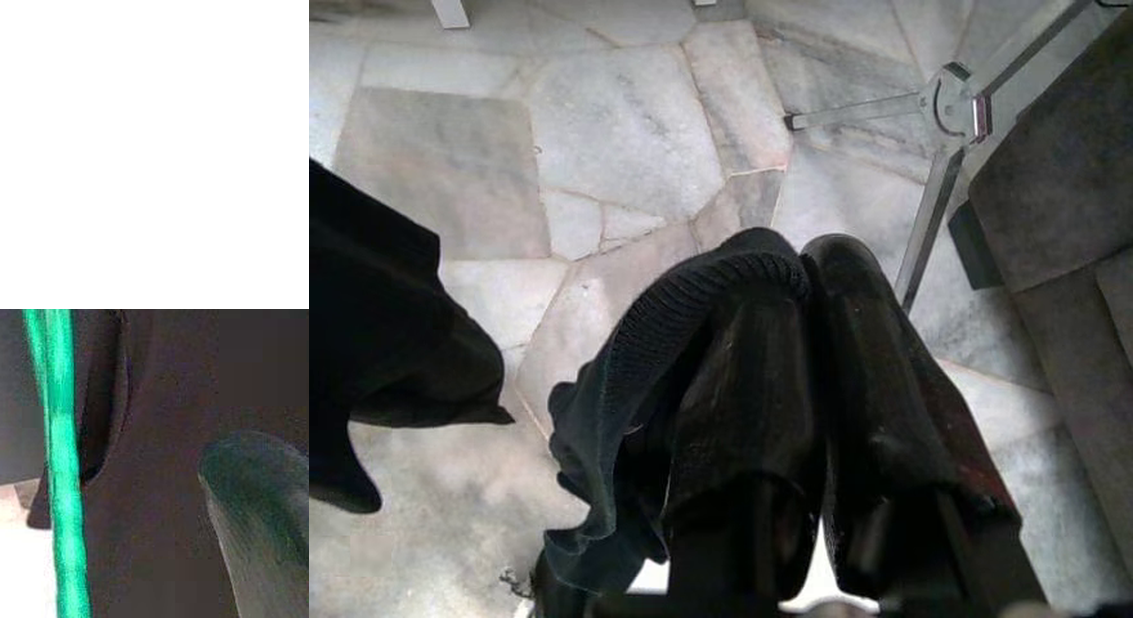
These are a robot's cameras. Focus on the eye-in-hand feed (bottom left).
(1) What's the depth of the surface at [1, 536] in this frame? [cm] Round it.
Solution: Roughly 99 cm from the viewpoint.
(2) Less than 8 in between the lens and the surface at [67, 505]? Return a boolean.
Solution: True
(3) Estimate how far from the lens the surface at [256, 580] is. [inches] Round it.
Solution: I'd say 3 in.
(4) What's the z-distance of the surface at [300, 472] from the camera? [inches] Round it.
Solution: It's about 3 in away.
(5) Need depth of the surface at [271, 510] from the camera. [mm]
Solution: The surface at [271, 510] sits about 80 mm away.
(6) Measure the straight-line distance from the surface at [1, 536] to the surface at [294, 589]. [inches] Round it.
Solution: roughly 38 in
